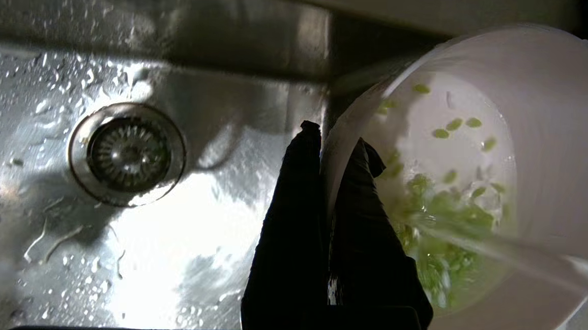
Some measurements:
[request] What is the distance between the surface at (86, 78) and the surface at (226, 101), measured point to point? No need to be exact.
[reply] 147 mm
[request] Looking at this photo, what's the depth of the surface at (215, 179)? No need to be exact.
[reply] 409 mm
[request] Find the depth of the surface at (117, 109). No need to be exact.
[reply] 359 mm
